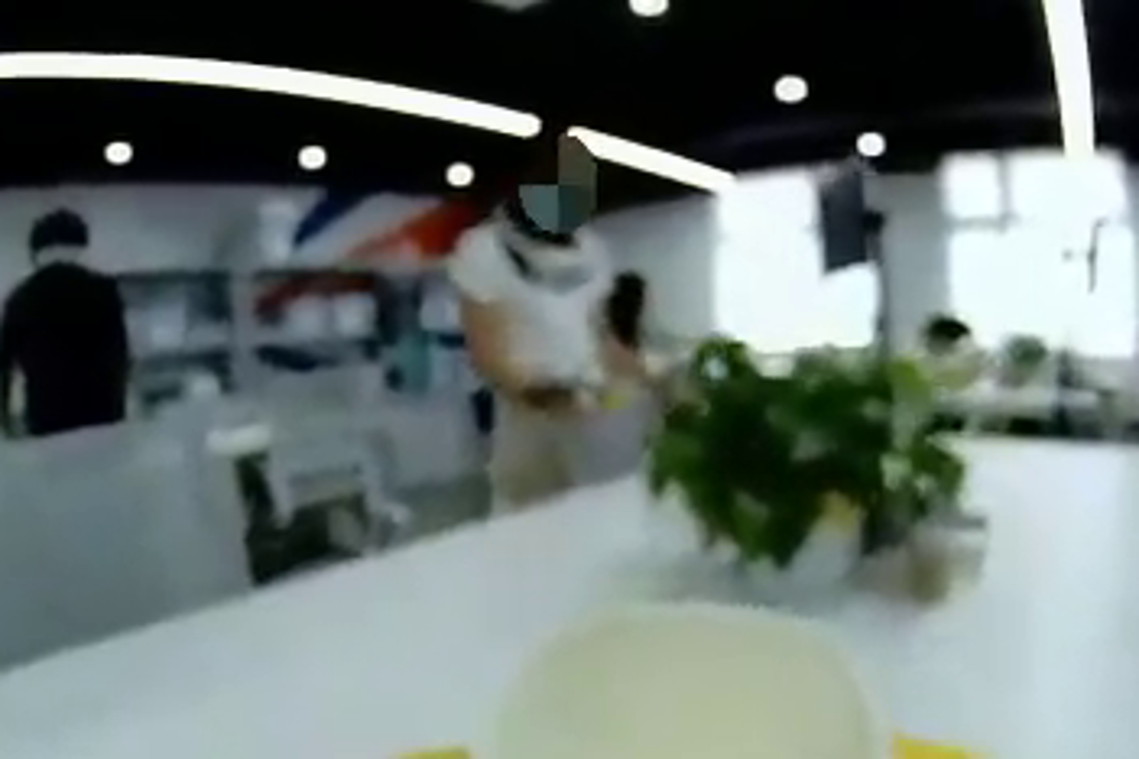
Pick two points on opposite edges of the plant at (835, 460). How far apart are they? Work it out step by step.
Real size: about 36.0 cm
Edges: (654, 442), (961, 474)
Apparent size = sqrt((961 - 654)^2 + (474 - 442)^2) = 309 px
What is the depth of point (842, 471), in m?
0.728
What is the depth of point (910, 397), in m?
0.744
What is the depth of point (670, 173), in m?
5.881
